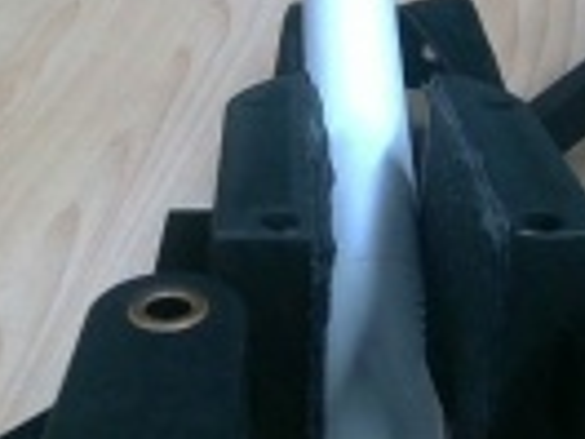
A straight line from the spot at [50, 113] to the white pen at [352, 108] would be 264mm long.
From where the picture was taken, the spot at [46, 135] is about 358mm away.
The vector from the spot at [223, 419] to the spot at [578, 290] has a length of 31mm.
The range from the camera to the white pen at [352, 108] is 122mm.
